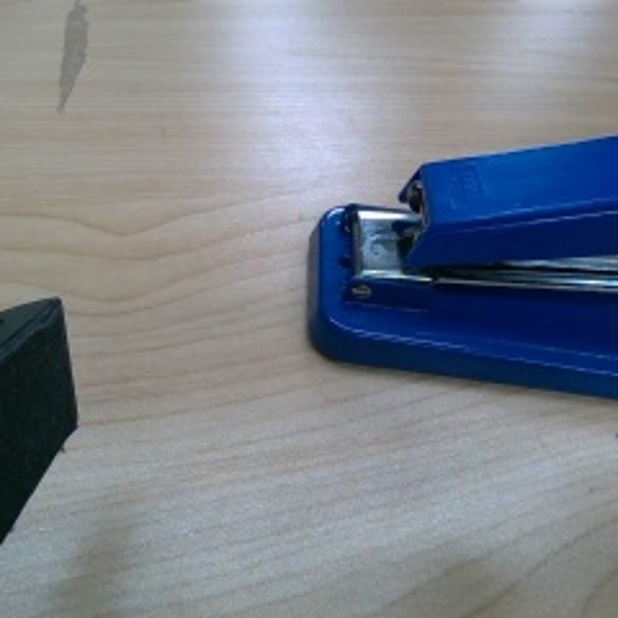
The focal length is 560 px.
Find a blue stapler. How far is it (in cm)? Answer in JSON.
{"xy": [493, 284], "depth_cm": 13.6}
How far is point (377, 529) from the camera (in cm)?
11.5
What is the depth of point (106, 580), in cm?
10.4
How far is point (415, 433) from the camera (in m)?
0.130
